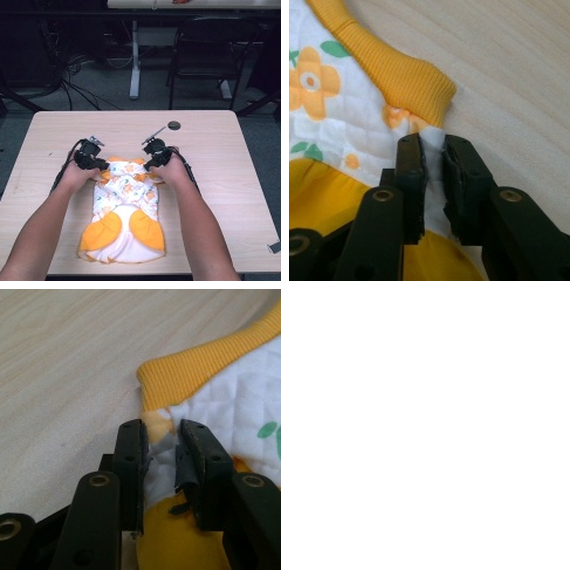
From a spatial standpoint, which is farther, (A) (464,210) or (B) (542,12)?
(B) (542,12)

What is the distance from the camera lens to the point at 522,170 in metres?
0.12

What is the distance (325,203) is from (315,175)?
0.01 metres

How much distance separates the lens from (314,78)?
0.275 feet

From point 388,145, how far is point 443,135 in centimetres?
2.0

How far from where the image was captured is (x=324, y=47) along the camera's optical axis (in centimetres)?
8.3

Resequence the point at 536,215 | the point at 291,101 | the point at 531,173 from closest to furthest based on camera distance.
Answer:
the point at 536,215, the point at 291,101, the point at 531,173

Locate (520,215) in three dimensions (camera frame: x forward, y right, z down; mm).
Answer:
(62, 21, 18)

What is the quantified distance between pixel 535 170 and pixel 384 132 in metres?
0.07

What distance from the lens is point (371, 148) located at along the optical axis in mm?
85

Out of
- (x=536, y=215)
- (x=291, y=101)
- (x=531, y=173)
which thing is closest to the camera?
(x=536, y=215)

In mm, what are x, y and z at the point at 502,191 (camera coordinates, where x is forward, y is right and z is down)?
(72, 20, 14)

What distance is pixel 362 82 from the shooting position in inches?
3.26

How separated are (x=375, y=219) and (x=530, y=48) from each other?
0.366ft

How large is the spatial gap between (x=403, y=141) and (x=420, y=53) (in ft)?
0.20

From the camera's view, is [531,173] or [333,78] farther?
[531,173]

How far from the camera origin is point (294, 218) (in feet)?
0.28

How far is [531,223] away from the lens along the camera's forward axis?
0.06 m

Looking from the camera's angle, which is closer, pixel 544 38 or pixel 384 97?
pixel 384 97

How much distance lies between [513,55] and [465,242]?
0.303 ft

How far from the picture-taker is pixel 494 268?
0.07 meters

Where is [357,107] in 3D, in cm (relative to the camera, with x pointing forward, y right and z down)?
(8.3, -2.4, -1.1)

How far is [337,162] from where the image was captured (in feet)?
0.29
